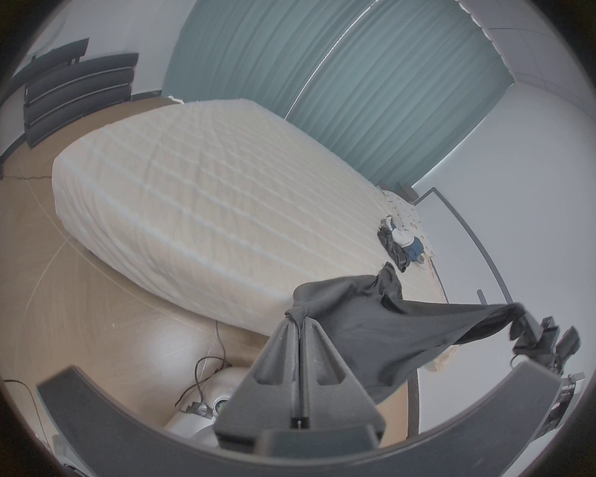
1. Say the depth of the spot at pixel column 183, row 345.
434 mm.
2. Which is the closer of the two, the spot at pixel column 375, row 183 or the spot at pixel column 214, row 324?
The spot at pixel column 214, row 324.
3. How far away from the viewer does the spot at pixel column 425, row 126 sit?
1242 mm.
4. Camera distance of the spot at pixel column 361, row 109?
1286 mm.
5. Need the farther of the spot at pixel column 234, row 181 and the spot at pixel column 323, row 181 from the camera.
The spot at pixel column 323, row 181.
